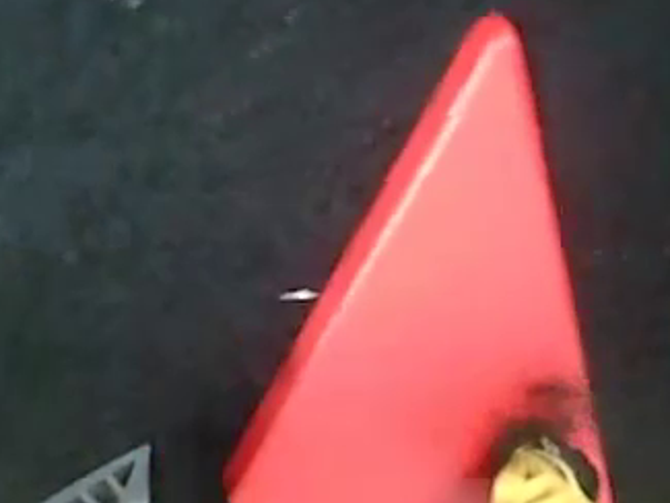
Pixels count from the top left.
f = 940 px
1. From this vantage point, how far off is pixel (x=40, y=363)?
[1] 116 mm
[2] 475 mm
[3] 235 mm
[1] 116 mm
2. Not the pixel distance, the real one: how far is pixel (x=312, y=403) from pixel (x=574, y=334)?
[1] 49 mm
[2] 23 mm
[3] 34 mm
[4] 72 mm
[3] 34 mm
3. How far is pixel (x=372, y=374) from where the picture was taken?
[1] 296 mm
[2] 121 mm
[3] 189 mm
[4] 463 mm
[2] 121 mm
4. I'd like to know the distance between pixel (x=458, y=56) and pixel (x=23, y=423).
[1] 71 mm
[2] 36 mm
[1] 71 mm
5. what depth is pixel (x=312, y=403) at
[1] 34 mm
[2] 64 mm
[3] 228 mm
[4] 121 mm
[4] 121 mm
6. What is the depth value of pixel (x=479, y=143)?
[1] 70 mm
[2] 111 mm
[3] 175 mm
[2] 111 mm
